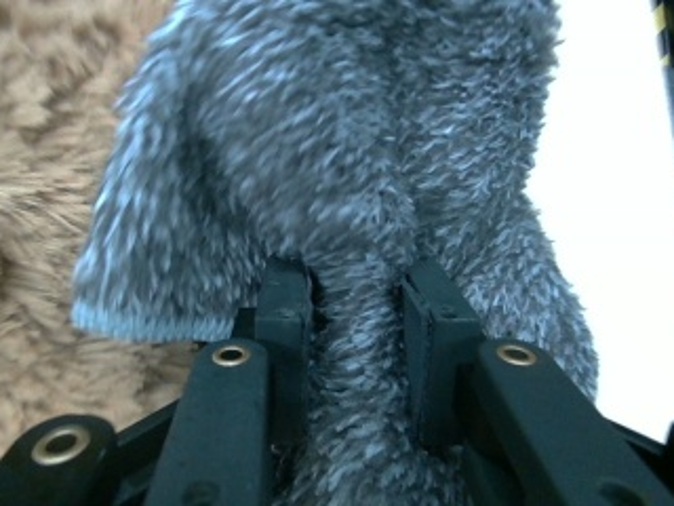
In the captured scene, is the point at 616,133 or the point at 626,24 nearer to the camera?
the point at 616,133

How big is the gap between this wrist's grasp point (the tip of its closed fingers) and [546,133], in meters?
0.17

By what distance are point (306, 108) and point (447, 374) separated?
53mm

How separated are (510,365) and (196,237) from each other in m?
0.06

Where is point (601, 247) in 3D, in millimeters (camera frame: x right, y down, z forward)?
(117, -2, 210)

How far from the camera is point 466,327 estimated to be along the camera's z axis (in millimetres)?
76

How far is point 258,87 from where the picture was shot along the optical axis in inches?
3.32

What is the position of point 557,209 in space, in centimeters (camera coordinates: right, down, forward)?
(10.1, -2.0, 21.7)

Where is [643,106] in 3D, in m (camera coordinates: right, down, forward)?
(0.157, -0.076, 0.245)

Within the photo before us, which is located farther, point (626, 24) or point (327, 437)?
point (626, 24)

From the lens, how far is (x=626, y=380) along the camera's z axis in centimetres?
18.7

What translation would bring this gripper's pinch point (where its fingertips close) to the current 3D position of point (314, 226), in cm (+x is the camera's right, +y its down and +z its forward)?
(-0.6, -1.2, -2.3)

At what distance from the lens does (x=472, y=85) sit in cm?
9.7

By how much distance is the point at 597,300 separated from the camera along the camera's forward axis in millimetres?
200

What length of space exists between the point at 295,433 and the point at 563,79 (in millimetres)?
248

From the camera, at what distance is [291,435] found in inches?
3.01

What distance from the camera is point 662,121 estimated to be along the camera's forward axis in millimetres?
242

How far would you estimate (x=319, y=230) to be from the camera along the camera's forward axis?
0.09 m

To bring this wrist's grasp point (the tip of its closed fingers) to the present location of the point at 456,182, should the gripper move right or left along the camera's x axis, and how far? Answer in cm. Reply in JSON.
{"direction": "right", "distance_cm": 2.4}

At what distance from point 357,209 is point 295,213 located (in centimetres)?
1.2

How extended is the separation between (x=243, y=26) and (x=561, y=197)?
0.599 ft

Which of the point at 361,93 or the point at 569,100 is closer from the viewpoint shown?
the point at 361,93

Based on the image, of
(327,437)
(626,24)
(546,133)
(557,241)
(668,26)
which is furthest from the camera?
(668,26)

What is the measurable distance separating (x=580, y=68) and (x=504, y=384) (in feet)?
0.81

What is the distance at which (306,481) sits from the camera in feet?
0.27

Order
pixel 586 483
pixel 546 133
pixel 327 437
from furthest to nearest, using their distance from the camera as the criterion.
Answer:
pixel 546 133 → pixel 327 437 → pixel 586 483

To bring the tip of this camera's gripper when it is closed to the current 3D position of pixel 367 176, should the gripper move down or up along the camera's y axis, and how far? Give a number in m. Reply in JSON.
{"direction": "up", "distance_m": 0.021}
